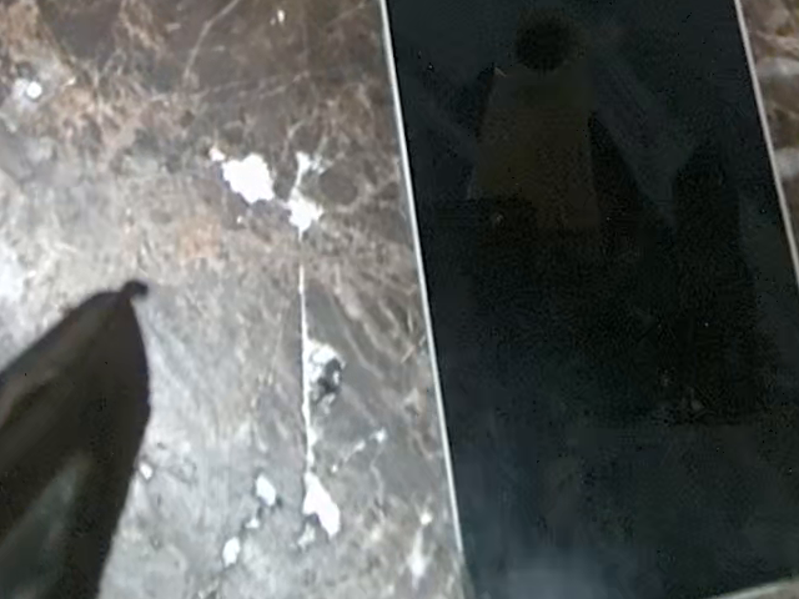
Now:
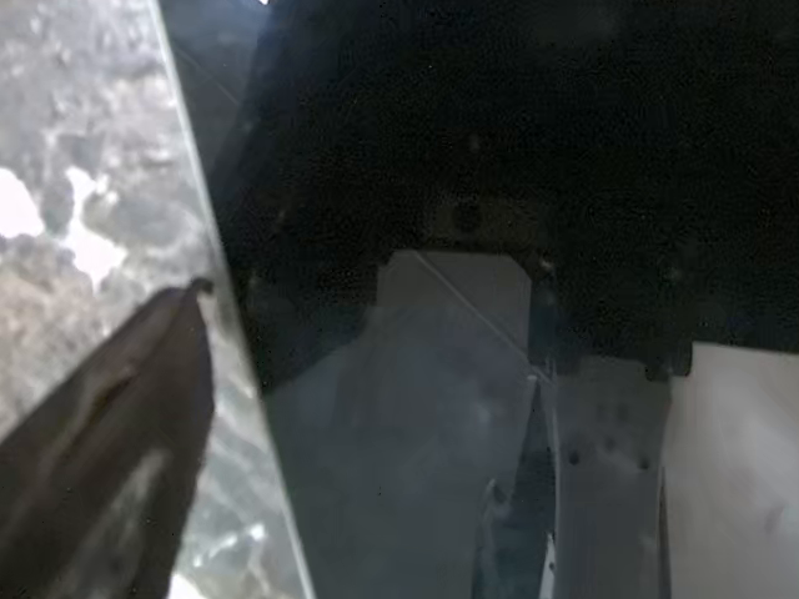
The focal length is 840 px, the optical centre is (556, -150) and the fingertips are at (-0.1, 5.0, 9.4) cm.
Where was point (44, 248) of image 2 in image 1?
[272, 209]
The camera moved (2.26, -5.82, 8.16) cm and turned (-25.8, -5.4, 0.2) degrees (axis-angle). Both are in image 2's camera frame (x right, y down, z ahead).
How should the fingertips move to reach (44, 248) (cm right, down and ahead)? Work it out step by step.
Same point in image 1: (272, 209)
Lens distortion: small
Corrected for the turn = (272, 209) rotated by (25.8, 5.4, -0.2) degrees = (378, -192)
Shift in y = -192 - 248 = -440 px
Pixels from centre = -192 - (-150) = -42 px
Depth = (focal length * move down - pixels from centre * move ahead) / shift = (840 * (-5.82) - (-42) * 8.16) / (-440) = (-4888.8 - (-342.72)) / (-440) = -4546.08 / (-440) = 10.3 cm
Right of the camera: about -6.3 cm
Down from the camera: about 4.6 cm
Offset = (right, down, depth) - fingertips = (-6.3, 4.6, 10.3) - (-0.1, 5.0, 9.4) = (-6.2, -0.4, 0.9) cm
Would the fingertips close on that exact spot? no
